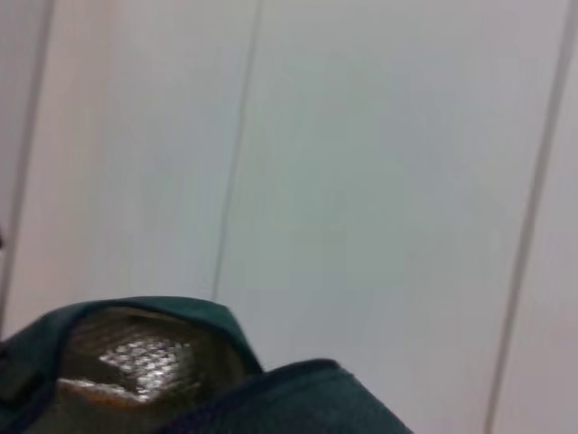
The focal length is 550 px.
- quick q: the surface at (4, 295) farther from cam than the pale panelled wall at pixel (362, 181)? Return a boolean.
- true
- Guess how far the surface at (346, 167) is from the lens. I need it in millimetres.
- The depth is 524 mm.
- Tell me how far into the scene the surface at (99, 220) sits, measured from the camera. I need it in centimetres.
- The surface at (99, 220) sits about 86.6 cm away.
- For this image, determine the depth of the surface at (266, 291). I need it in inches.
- Roughly 23.4 in.
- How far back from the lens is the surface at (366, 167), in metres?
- The depth is 0.508 m.
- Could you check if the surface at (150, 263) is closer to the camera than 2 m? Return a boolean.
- true
